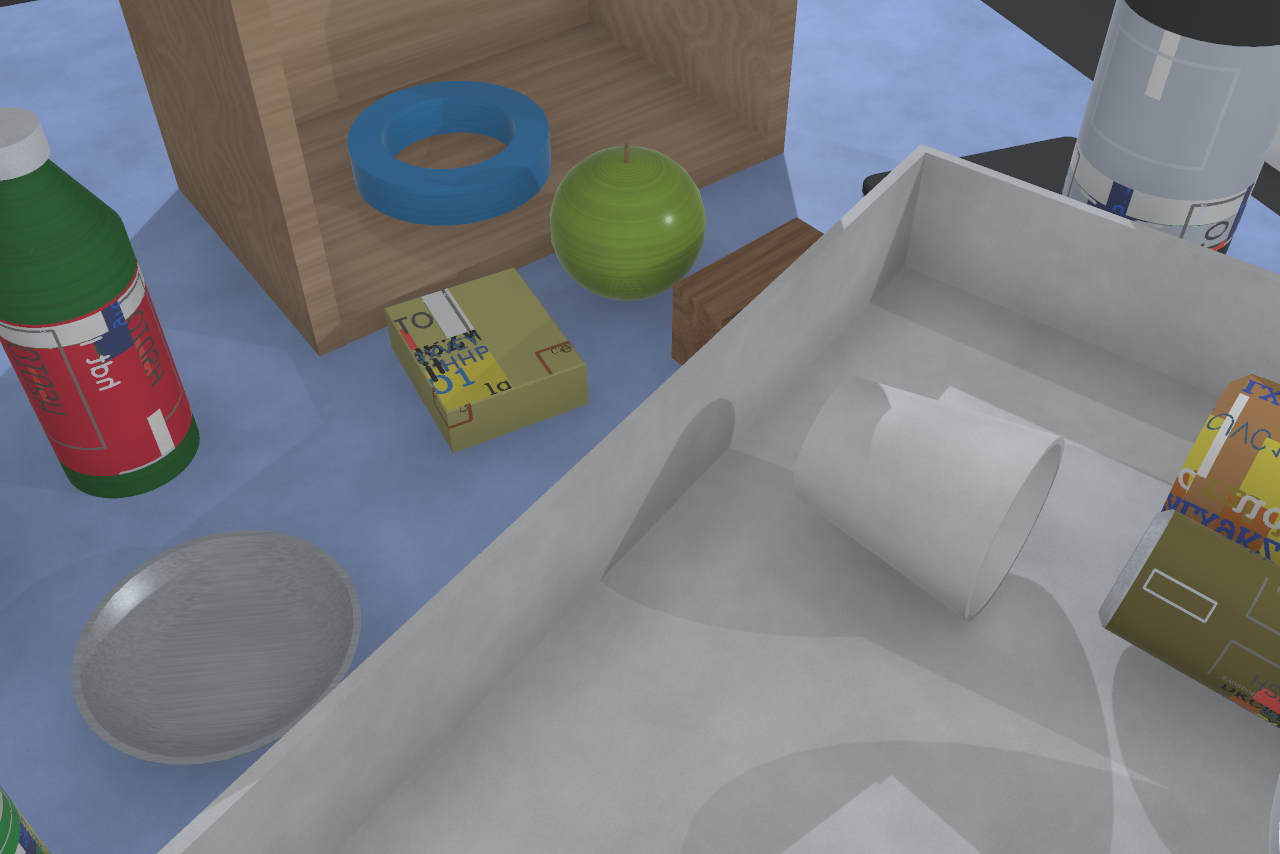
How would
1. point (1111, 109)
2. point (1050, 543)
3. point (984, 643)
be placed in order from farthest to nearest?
1. point (1111, 109)
2. point (1050, 543)
3. point (984, 643)

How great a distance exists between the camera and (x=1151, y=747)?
46.7cm

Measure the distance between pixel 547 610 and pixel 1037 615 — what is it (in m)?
0.202

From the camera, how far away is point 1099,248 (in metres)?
0.595

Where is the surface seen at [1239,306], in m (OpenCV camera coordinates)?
(0.275, -0.055, 0.568)

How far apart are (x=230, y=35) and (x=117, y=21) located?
1.440 feet

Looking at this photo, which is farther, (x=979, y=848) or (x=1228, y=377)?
(x=1228, y=377)

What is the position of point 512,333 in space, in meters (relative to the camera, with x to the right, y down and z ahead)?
(-0.062, -0.045, 0.599)

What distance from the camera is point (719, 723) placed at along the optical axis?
1.557 feet

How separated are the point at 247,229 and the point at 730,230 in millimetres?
263

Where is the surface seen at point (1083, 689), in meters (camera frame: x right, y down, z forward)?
(0.174, 0.103, 0.485)

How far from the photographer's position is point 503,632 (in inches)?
18.54

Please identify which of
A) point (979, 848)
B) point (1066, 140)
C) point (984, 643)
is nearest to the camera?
point (979, 848)

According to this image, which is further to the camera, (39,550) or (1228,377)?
(1228,377)

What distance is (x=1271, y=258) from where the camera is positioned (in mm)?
683

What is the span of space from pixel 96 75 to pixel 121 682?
1.670 feet

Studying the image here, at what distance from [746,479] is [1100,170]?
0.238 m

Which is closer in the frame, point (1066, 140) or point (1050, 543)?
point (1050, 543)

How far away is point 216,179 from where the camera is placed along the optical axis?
2.119ft

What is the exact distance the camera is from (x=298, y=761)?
1.288ft

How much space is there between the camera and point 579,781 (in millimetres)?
457

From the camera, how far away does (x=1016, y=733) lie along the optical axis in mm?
471

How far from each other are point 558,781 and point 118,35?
26.30 inches
